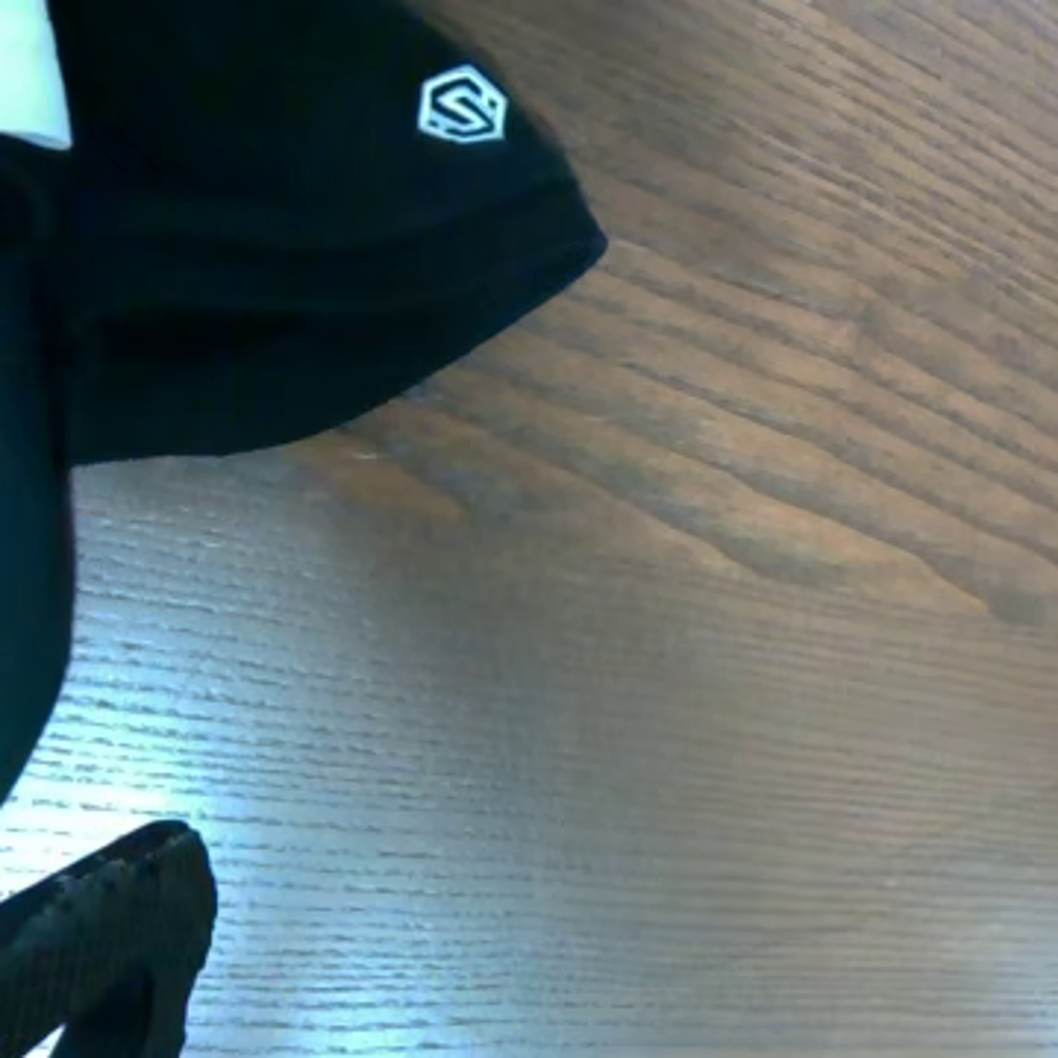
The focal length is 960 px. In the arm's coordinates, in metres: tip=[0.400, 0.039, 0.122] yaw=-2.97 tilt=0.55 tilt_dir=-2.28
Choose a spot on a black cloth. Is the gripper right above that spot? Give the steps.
Black cloth: pixel (166, 292)
Where the gripper would land: (409, 619)
Error right in the image ≈ -0.045 m
Error up in the image ≈ 0.067 m
Image right, in the arm's axes = (cos(yaw), sin(yaw)) = (cos(-2.97), sin(-2.97)) = (-0.985, -0.171)
Image up, in the arm's axes = (-sin(yaw), cos(yaw)) = (0.171, -0.985)
Move = error right · image right + error up · image up = -0.045 · (-0.985, -0.171) + 0.067 · (0.171, -0.985) = (0.056, -0.058) m
Target = tip + move = (0.400, 0.039) + (0.056, -0.058) = (0.456, -0.019) m
Length of the move = √(0.056² + (-0.058)²) = 0.081 m
Lined up (within 0.02 m)? 0.081 ≥ 0.02, so no
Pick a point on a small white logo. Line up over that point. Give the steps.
Small white logo: pixel (465, 104)
Where the gripper would land: (409, 619)
Error right in the image ≈ 0.011 m
Error up in the image ≈ 0.108 m
Image right, in the arm's axes = (cos(yaw), sin(yaw)) = (cos(-2.97), sin(-2.97)) = (-0.985, -0.171)
Image up, in the arm's axes = (-sin(yaw), cos(yaw)) = (0.171, -0.985)
Move = error right · image right + error up · image up = 0.011 · (-0.985, -0.171) + 0.108 · (0.171, -0.985) = (0.008, -0.108) m
Target = tip + move = (0.400, 0.039) + (0.008, -0.108) = (0.408, -0.069) m
Length of the move = √(0.008² + (-0.108)²) = 0.108 m
Lined up already (within 0.02 m)? 0.108 ≥ 0.02, so no
